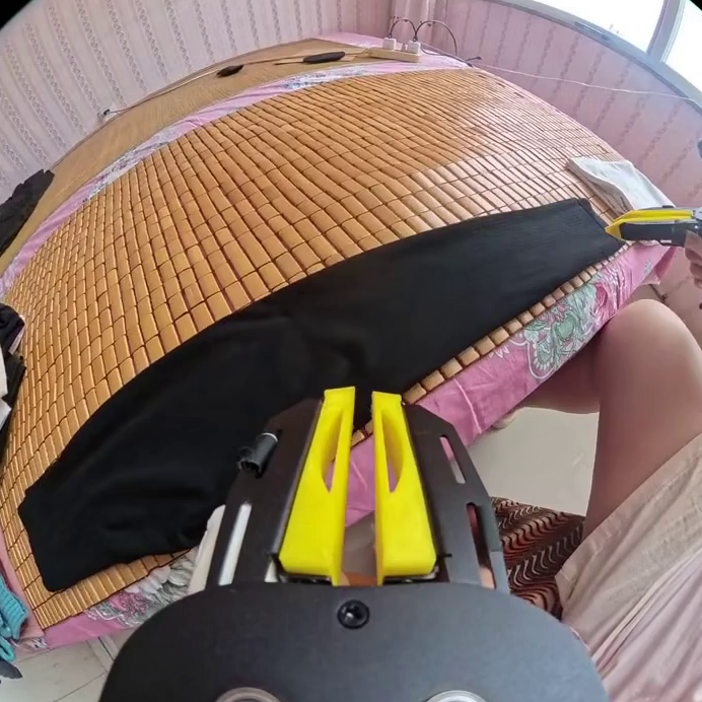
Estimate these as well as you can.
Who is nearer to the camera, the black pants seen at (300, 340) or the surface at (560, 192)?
black pants seen at (300, 340)
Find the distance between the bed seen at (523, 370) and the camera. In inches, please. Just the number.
12.2
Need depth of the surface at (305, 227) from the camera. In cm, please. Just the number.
39.4
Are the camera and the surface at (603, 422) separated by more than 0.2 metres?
Yes
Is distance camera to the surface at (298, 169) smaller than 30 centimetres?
No
